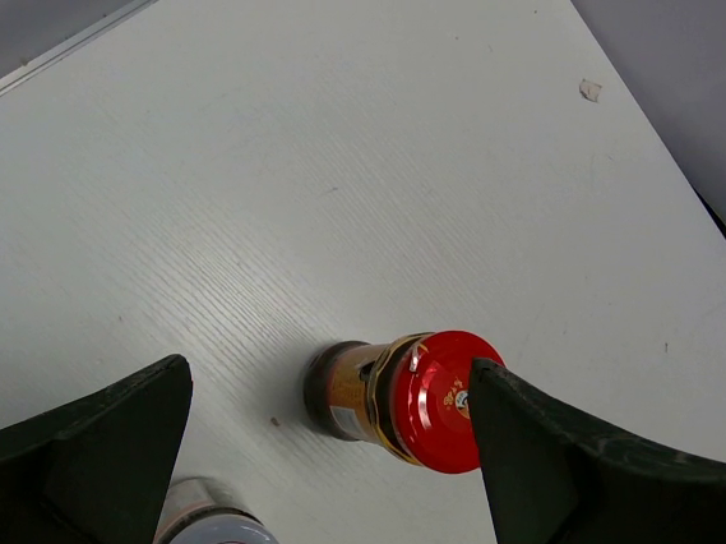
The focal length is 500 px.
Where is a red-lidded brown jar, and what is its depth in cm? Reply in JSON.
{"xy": [396, 396], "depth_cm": 21.9}
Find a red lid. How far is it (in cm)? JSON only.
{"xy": [429, 395], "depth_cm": 22.1}
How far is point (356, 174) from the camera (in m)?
0.373
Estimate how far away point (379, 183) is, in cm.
38.1
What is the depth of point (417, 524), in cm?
36.6
